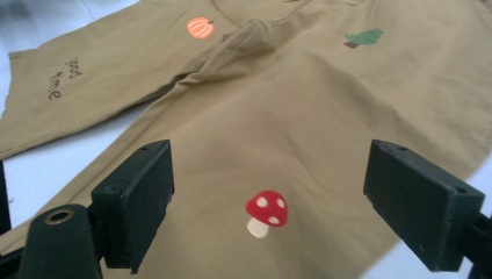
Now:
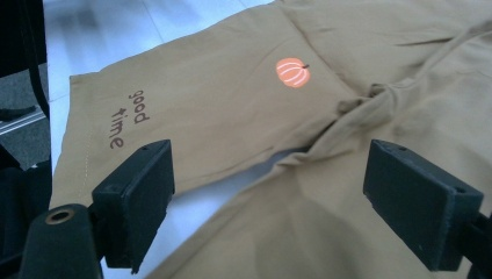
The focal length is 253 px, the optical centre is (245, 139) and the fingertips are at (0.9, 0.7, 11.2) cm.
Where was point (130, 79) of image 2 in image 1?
[65, 50]
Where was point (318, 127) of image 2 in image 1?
[207, 54]
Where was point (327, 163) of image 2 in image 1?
[222, 84]
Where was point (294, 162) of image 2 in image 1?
[191, 80]
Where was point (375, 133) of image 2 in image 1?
[262, 61]
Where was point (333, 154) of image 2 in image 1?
[224, 74]
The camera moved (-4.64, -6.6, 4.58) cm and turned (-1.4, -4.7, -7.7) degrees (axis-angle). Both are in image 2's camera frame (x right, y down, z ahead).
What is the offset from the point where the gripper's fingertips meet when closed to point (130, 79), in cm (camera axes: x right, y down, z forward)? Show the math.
In image 1: (65, 50)
Lens distortion: small
With the camera's turn undone = (65, 50) rotated by (1.4, 4.7, 7.7) degrees = (106, 27)
Shift in y = 27 − 79 = -52 px
Pixels from centre = 27 − 139 = -112 px
Depth = (focal length × move down − pixels from centre × move ahead) / shift = (253 × (-6.6) − (-112) × 4.58) / (-52) = (-1669.8 − (-512.96)) / (-52) = -1156.84 / (-52) = 22.2 cm
Right of the camera = (x − centre x) × depth / focal length = (130 − 245) × 22.2 / 253 = -10.1 cm
Down from the camera = (y − centre y) × depth / focal length = (79 − 139) × 22.2 / 253 = -5.3 cm
Offset = (right, down, depth) − fingertips = (-10.1, -5.3, 22.2) − (0.9, 0.7, 11.2) = (-11.0, -6.0, 11.0) cm
Between the fingers? no
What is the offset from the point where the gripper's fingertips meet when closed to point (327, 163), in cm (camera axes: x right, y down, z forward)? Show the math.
In image 1: (222, 84)
Lens distortion: small
With the camera's turn undone = (222, 84) rotated by (1.4, 4.7, 7.7) degrees = (251, 76)
Shift in y = 76 − 163 = -87 px
Pixels from centre = 76 − 139 = -63 px
Depth = (focal length × move down − pixels from centre × move ahead) / shift = (253 × (-6.6) − (-63) × 4.58) / (-87) = (-1669.8 − (-288.54)) / (-87) = -1381.26 / (-87) = 15.9 cm
Right of the camera = (x − centre x) × depth / focal length = (327 − 245) × 15.9 / 253 = 5.2 cm
Down from the camera = (y − centre y) × depth / focal length = (163 − 139) × 15.9 / 253 = 1.5 cm
Offset = (right, down, depth) − fingertips = (5.2, 1.5, 15.9) − (0.9, 0.7, 11.2) = (4.3, 0.8, 4.7) cm
Between the fingers? no
